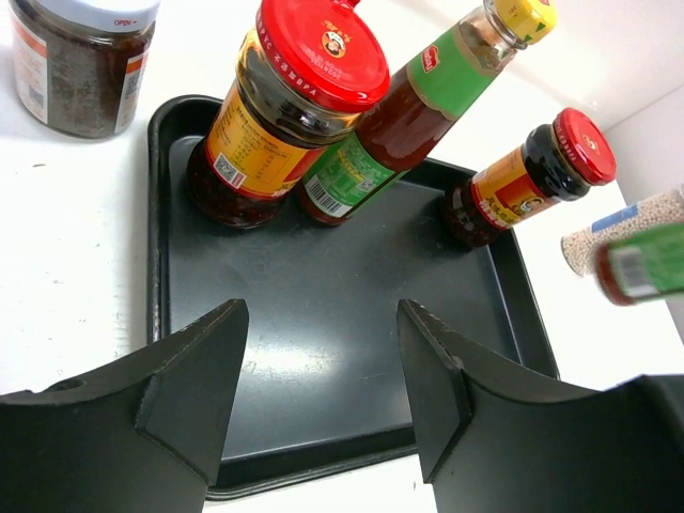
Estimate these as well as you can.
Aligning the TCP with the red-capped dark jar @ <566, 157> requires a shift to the right.
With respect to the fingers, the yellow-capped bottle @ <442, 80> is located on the right.
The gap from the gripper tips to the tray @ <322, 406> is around fourteen centimetres.
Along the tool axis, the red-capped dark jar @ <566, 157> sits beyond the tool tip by seventeen centimetres.
